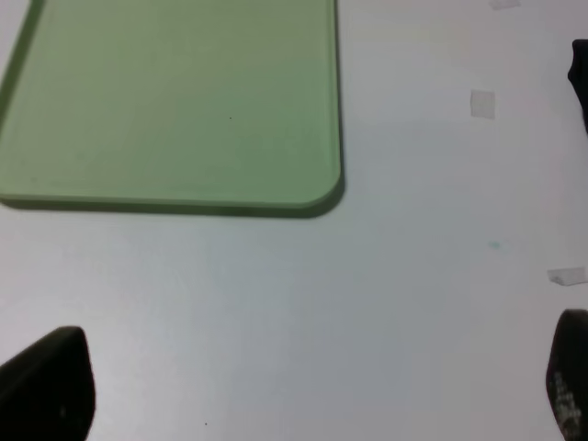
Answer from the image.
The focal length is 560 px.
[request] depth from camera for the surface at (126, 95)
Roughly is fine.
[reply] 45 centimetres
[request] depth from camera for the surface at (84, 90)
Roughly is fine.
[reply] 45 centimetres
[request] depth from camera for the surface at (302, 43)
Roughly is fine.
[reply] 49 centimetres
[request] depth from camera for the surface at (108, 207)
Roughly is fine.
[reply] 40 centimetres
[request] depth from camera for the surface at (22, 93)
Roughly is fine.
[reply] 45 centimetres
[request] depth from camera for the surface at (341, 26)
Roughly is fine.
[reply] 51 centimetres
